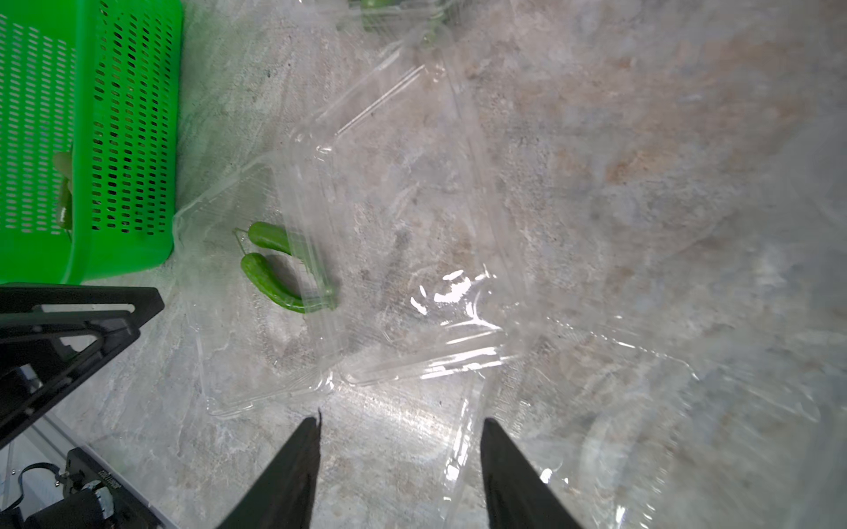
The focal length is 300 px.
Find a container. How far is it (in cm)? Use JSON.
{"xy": [389, 168], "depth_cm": 24.7}
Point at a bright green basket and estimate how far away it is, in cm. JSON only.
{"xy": [89, 57], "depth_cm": 25.2}
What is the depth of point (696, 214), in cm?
17.1
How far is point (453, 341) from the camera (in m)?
0.22
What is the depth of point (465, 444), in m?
0.22
